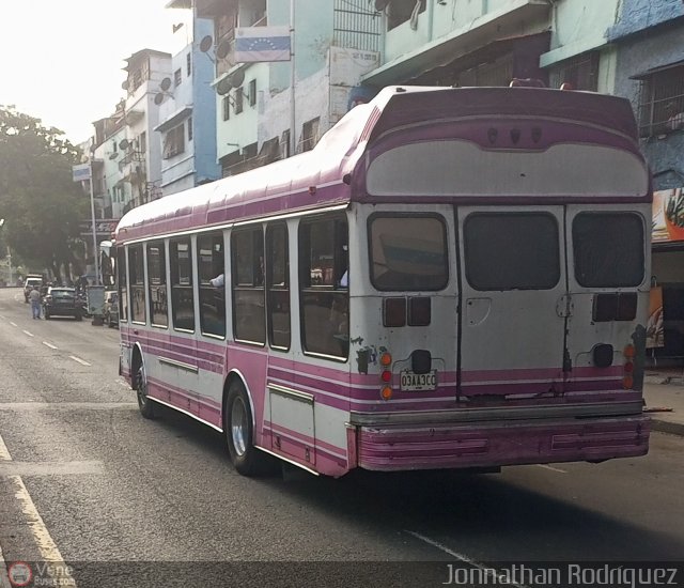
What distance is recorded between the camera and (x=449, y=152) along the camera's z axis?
6.16 m

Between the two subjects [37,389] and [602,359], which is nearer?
[602,359]

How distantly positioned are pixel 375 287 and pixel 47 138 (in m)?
58.5

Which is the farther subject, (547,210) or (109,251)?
(109,251)

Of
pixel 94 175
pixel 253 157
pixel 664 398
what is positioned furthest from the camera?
pixel 94 175

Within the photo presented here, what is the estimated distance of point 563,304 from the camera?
20.9 feet

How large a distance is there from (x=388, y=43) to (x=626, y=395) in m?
18.3

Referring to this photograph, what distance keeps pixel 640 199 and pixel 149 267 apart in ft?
21.4

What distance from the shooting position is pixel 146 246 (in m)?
11.0

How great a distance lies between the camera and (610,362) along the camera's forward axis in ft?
21.3

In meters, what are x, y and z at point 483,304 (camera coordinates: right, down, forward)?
(1.00, 0.07, 6.21)

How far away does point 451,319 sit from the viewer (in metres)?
6.15

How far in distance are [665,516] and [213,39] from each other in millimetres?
32843

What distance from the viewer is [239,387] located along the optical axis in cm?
822

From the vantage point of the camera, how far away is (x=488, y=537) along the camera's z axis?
20.0ft

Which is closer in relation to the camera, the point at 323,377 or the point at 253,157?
the point at 323,377

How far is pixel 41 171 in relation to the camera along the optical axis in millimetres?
57781

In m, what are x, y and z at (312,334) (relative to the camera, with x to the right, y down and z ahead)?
(-0.22, 0.31, 6.70)

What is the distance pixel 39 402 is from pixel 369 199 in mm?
8714

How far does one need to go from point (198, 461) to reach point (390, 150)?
13.9 feet

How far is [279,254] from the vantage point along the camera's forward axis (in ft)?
23.7

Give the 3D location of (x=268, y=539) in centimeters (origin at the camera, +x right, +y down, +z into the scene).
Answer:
(-51, 170, 607)

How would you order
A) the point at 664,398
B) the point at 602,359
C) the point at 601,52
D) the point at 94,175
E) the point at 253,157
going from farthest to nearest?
the point at 94,175, the point at 253,157, the point at 601,52, the point at 664,398, the point at 602,359
